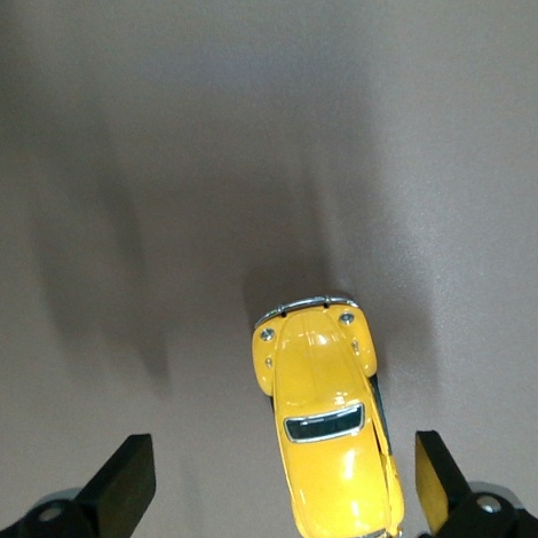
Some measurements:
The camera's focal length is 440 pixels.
| required lateral move for the car at x=329, y=441 | right |
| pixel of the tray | No tray visible. |
